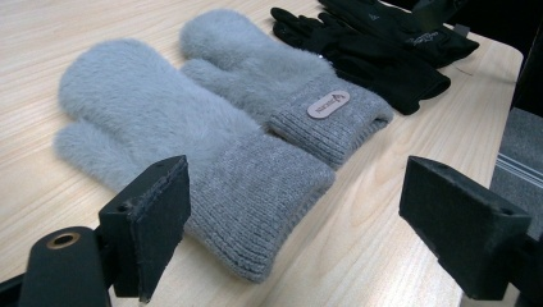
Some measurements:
In this image, is the small oval tan tag over 40cm away from the camera? Format: JSON
Answer: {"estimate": false}
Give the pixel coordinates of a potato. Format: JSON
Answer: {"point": null}
Does the camera see pixel 256,242 from a shorter distance than pixel 348,24? Format: JSON
Answer: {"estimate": true}
